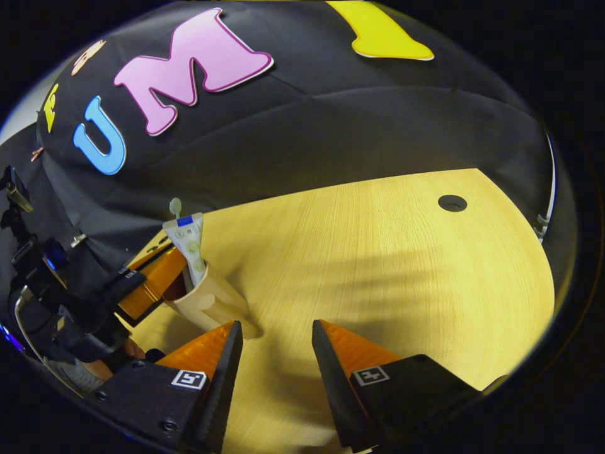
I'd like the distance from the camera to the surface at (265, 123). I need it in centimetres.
35.0 cm
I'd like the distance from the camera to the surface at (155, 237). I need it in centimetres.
69.7 cm
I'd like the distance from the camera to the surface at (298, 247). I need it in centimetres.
32.9 cm
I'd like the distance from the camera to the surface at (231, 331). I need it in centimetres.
11.4 cm
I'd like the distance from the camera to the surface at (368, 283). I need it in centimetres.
22.4 cm
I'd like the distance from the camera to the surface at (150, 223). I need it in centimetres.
72.9 cm
